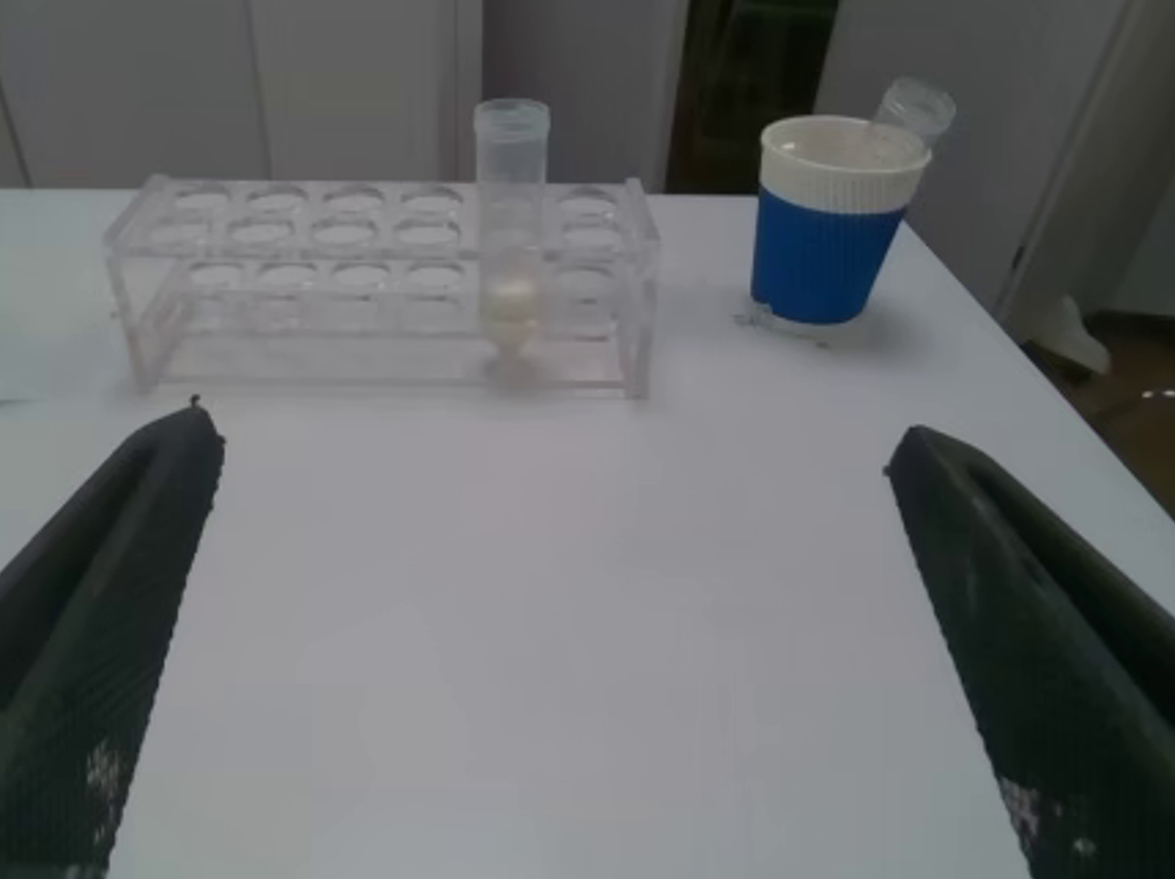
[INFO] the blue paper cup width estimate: 0.063 m
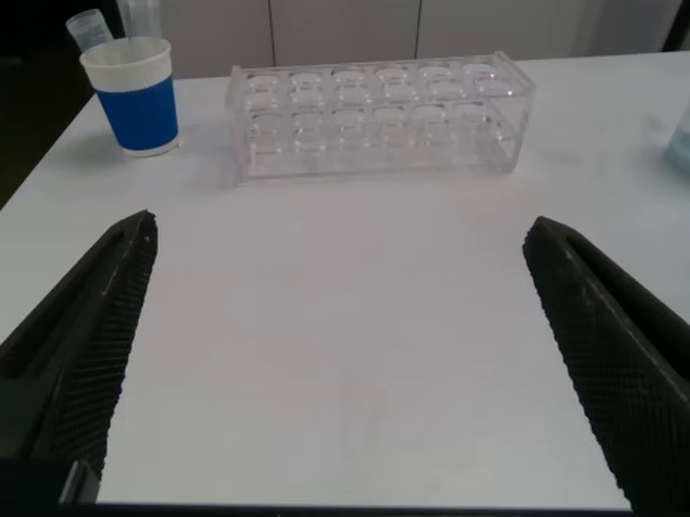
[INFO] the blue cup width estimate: 0.063 m
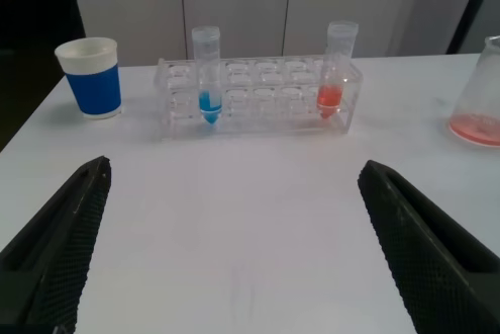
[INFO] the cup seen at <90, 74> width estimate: 0.065 m
